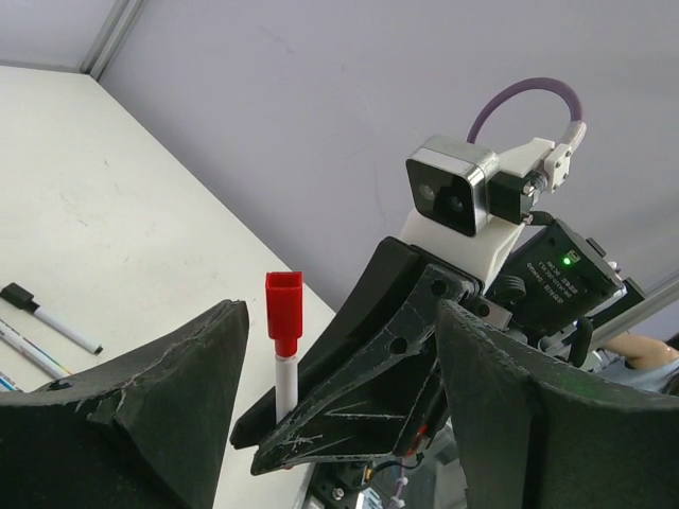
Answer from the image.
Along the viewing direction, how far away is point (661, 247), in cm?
~66.0 cm

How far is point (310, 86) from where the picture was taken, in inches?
~28.5 in

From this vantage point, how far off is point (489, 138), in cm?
~67.5 cm

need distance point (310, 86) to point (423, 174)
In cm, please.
~58.4 cm

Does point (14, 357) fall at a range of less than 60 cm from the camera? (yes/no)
yes

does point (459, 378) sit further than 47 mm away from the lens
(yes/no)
yes

